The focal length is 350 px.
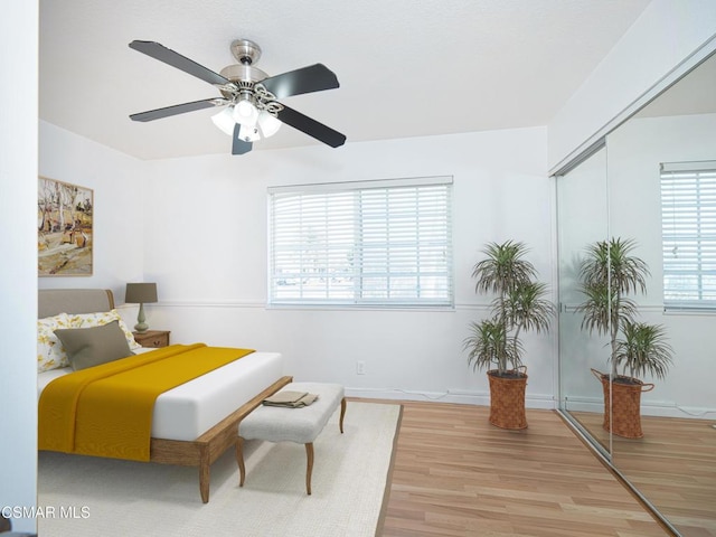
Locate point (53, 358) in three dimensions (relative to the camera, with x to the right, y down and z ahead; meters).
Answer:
(-2.29, 0.68, 2.61)

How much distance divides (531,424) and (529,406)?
42cm

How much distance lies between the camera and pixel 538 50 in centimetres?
223

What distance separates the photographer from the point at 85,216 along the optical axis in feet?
11.9

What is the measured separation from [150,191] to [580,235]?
469cm

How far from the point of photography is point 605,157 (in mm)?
2373

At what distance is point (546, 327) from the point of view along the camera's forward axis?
319 cm

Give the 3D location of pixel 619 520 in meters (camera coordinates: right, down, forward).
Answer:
(1.36, 1.31, 1.81)

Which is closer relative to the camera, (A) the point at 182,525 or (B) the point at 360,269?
(A) the point at 182,525

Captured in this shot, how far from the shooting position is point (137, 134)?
3539mm

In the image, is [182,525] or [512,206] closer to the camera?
[182,525]

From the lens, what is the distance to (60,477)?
7.25 ft

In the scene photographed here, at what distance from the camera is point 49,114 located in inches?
121

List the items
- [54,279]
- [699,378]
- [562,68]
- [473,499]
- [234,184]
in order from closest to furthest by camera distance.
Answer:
[699,378] < [473,499] < [562,68] < [54,279] < [234,184]

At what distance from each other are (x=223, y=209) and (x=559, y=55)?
139 inches

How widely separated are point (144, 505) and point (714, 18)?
141 inches

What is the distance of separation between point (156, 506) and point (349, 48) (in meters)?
2.93

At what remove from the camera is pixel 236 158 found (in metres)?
4.11

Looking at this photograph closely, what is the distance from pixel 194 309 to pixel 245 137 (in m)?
2.78

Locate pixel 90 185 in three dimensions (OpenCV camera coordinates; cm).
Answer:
(-285, -89, 369)

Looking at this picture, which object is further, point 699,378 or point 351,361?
point 351,361

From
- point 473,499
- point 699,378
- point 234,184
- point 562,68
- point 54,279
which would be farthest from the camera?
point 234,184

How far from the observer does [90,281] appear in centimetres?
369
